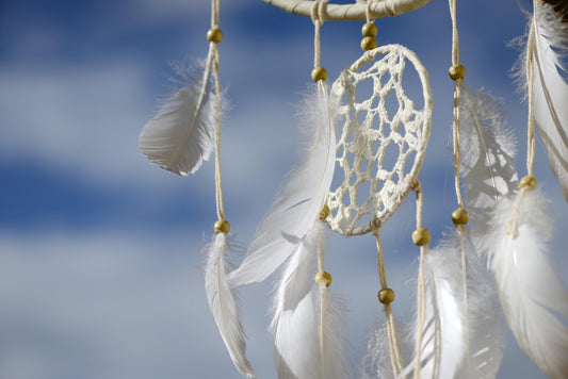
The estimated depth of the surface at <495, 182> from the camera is 41.4 cm.
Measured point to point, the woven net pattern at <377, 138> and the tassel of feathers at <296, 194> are 4.9 cm apart.
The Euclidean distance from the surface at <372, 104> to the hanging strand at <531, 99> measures 8.3 cm.
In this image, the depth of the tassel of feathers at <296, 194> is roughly 43.1 cm.
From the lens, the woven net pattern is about 44.0 cm away.
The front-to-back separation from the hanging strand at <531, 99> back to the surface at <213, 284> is 6.5 cm.
